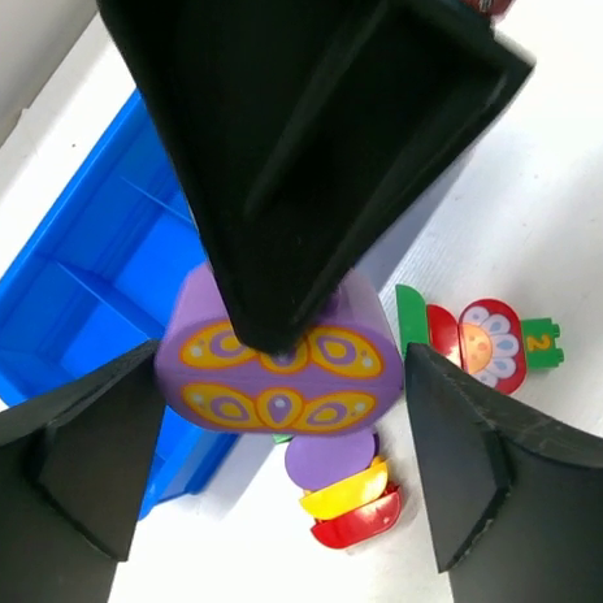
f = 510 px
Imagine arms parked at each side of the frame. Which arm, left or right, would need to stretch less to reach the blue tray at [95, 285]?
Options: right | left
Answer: left
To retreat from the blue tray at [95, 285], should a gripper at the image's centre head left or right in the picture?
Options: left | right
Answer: right
